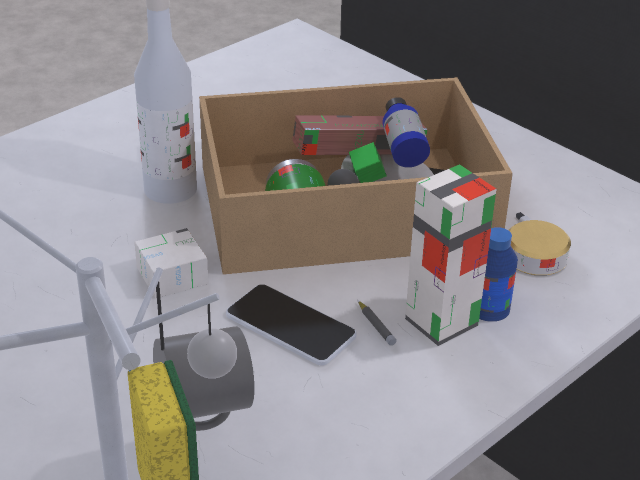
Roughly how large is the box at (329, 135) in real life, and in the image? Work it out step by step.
Physical size ≈ 13.0 cm
Edges: (293, 135), (385, 135)
Size in the image = 385 - 293 = 92 px
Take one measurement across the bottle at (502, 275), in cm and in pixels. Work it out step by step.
Physical size ≈ 3.7 cm
Edges: (485, 273), (514, 277)
Size in the image = sqrt((514 - 485)^2 + (277 - 273)^2) = 29 px
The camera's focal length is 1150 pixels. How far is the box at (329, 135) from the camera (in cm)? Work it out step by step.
Depth = focal length * physical size / size in the image = 1150 * 13.0 / 92 = 162.5 cm
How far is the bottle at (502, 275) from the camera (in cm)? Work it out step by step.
Depth = focal length * physical size / size in the image = 1150 * 3.7 / 29 = 146.7 cm
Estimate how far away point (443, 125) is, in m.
1.723
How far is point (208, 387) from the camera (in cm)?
113.5
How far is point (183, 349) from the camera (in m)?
1.140
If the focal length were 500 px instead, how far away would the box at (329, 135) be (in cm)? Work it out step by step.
Depth = focal length * physical size / size in the image = 500 * 13.0 / 92 = 70.7 cm
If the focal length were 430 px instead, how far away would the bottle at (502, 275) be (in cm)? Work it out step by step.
Depth = focal length * physical size / size in the image = 430 * 3.7 / 29 = 54.9 cm
